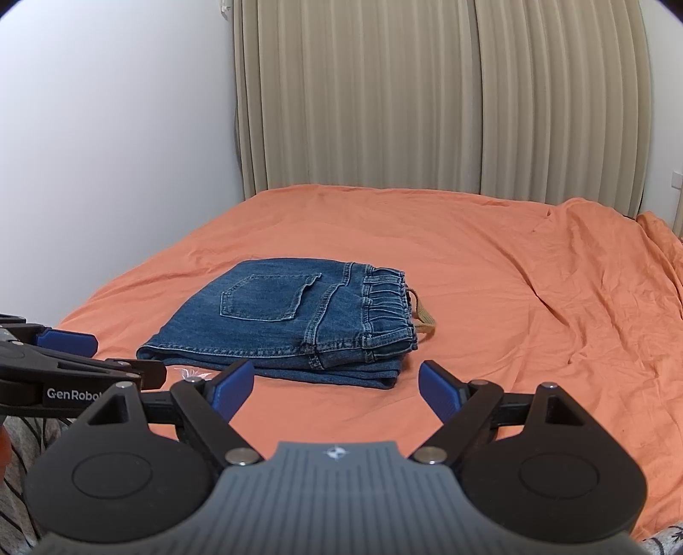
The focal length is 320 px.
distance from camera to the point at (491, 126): 50.0in
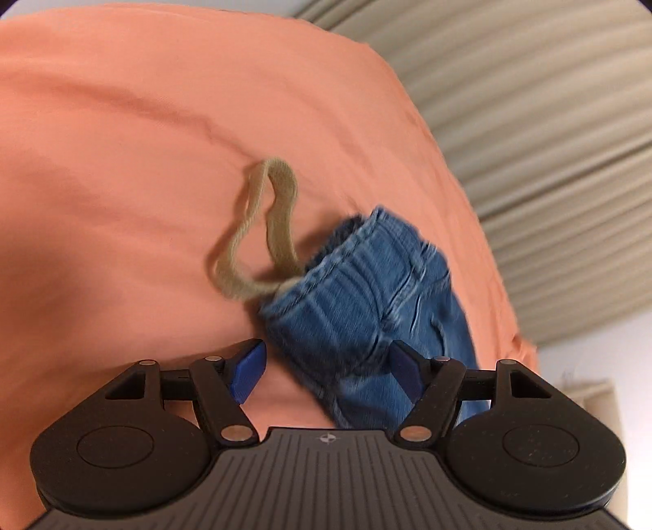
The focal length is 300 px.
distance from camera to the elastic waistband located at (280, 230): 7.0in
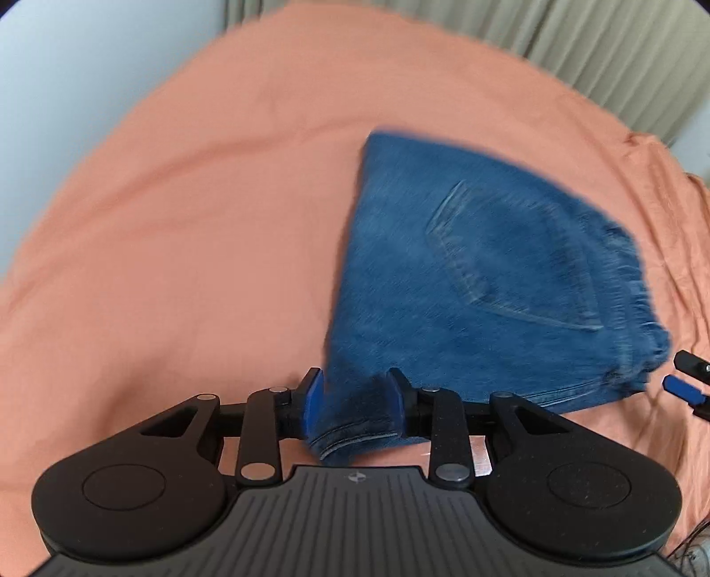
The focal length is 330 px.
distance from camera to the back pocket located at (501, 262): 8.4in
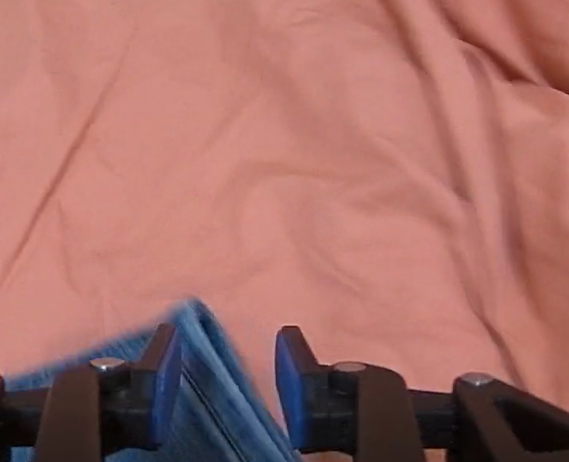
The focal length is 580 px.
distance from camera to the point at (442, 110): 10.0in
